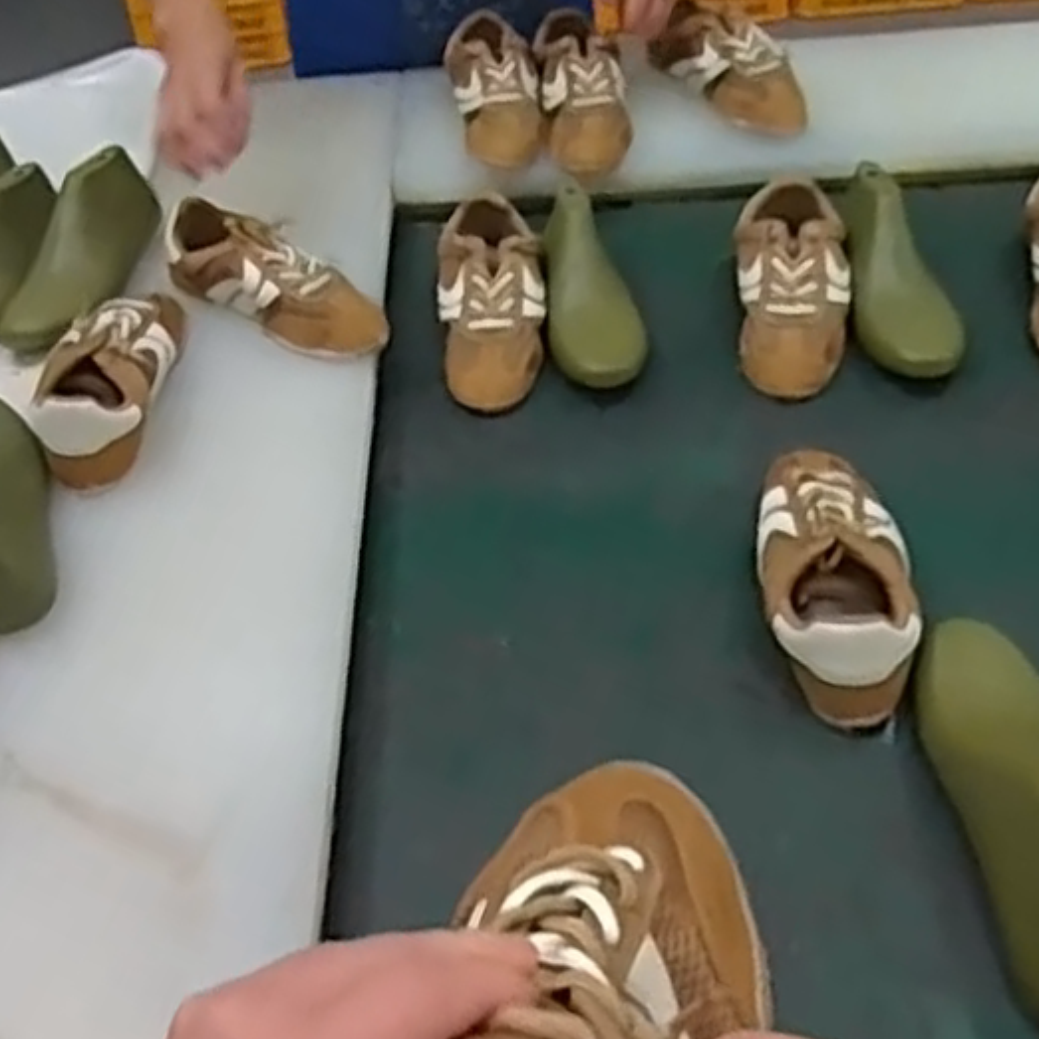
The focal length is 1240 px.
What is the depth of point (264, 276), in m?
0.975
